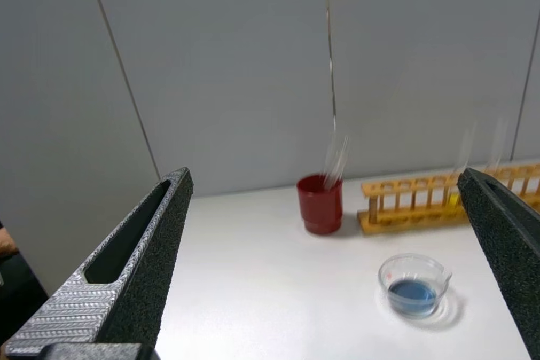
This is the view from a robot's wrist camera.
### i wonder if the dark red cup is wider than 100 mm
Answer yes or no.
no

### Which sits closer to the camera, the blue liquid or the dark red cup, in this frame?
the blue liquid

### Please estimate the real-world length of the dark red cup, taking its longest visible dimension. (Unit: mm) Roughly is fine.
109 mm

